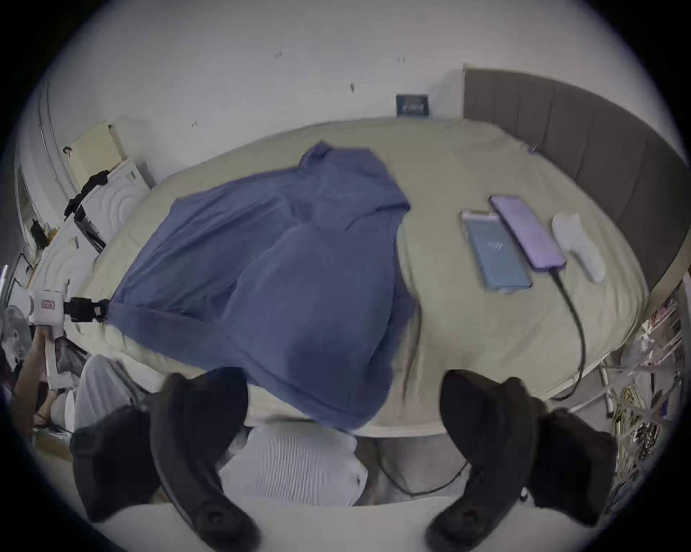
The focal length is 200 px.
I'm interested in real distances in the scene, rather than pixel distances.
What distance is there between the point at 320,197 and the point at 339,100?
0.926m

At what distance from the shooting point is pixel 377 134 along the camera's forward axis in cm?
54.7

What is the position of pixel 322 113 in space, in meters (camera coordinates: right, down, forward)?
(-0.124, -0.873, 0.863)

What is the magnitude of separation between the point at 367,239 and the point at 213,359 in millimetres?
232

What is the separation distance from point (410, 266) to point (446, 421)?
0.178 meters

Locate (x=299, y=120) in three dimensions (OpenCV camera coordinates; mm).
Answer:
(-248, -853, 886)

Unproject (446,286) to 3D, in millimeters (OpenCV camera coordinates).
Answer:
(109, 11, 205)

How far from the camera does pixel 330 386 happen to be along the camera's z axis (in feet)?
0.516

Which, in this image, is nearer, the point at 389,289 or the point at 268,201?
the point at 389,289

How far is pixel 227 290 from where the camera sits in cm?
23.8

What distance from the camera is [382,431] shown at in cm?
14.8

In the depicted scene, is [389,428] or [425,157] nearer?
[389,428]

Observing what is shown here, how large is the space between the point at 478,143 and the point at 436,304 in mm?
529

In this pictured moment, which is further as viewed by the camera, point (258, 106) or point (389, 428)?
point (258, 106)

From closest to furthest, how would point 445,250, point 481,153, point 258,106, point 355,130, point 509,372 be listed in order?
point 509,372 → point 445,250 → point 481,153 → point 355,130 → point 258,106

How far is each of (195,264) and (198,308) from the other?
0.325 feet

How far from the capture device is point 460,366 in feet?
0.510

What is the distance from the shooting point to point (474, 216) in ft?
0.853

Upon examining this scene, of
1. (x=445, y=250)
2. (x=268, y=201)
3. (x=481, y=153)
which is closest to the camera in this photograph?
(x=445, y=250)

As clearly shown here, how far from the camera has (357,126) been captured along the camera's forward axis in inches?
25.99

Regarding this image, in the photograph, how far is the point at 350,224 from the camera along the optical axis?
10.96 inches

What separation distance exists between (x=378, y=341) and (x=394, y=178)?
303 mm

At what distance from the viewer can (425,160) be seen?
14.97 inches
